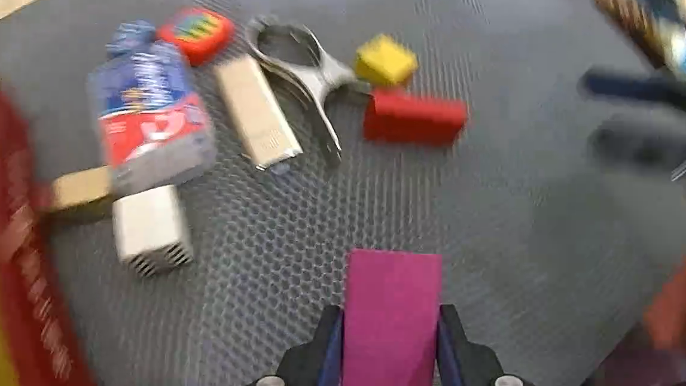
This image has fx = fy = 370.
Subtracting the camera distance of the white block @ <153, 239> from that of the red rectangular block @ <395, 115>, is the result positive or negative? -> Positive.
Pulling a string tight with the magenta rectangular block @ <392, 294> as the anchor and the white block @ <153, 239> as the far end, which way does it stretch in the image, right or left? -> Left.
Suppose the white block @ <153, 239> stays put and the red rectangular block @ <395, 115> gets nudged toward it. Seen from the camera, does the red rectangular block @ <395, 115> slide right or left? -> Left.
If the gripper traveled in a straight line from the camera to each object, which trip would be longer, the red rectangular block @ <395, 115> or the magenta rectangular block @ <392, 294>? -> The red rectangular block.
